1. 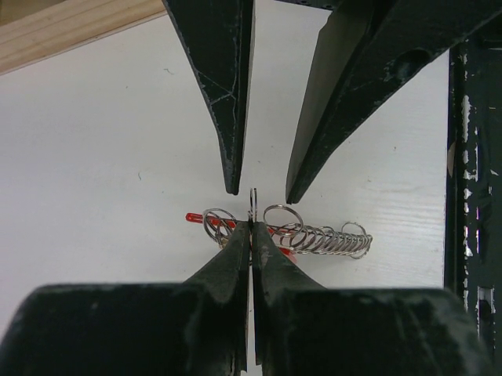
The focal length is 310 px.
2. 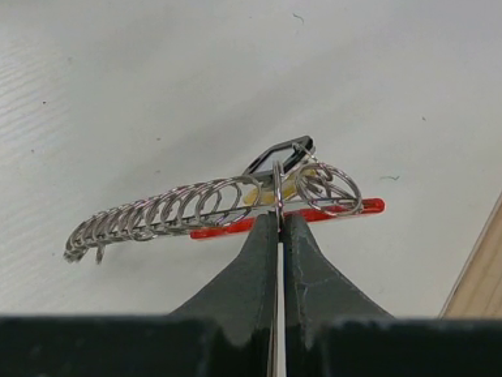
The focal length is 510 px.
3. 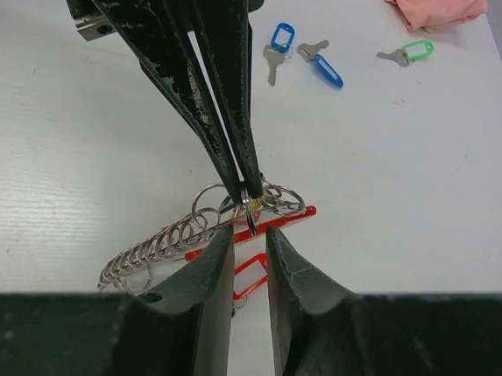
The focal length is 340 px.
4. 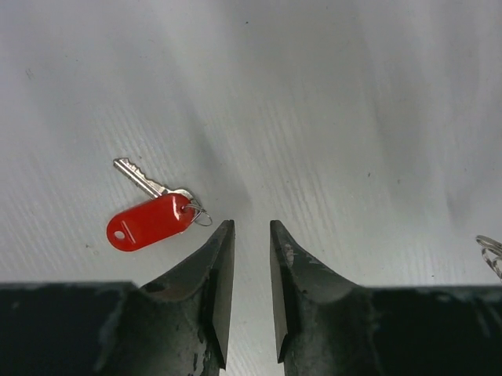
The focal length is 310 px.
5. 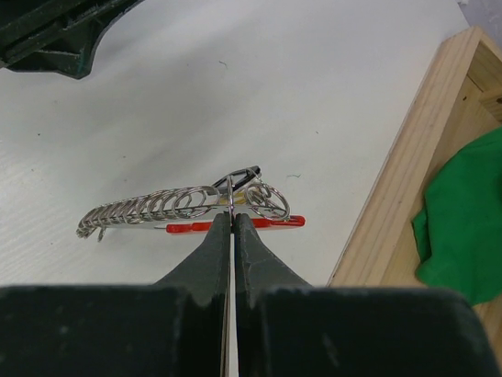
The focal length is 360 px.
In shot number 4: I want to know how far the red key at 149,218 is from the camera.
0.162 m
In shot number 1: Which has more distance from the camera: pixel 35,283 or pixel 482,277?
pixel 35,283
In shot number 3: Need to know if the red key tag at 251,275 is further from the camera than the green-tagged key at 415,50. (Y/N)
N
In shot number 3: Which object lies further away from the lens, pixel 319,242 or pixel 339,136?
pixel 339,136
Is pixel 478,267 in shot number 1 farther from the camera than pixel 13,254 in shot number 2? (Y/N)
N
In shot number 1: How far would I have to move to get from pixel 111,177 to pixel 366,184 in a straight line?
0.276 m
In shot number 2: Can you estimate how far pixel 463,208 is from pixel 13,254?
0.317 m
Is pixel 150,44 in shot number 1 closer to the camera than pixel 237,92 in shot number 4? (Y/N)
N
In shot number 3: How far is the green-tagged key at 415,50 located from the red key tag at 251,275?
0.391 m
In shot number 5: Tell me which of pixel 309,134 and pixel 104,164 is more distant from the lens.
pixel 309,134
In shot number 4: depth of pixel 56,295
0.033 m
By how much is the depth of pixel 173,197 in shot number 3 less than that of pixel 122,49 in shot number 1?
0.119 m
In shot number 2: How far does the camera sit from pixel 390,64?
0.383 m
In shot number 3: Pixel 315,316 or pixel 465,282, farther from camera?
pixel 465,282
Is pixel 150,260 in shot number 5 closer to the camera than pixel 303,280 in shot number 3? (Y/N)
N
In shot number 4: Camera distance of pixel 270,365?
0.204 m
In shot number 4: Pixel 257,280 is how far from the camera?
0.187 m
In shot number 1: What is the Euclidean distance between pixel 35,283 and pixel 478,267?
0.432 m
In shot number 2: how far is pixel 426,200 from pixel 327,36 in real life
0.145 m
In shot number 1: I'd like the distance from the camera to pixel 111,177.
0.348 m
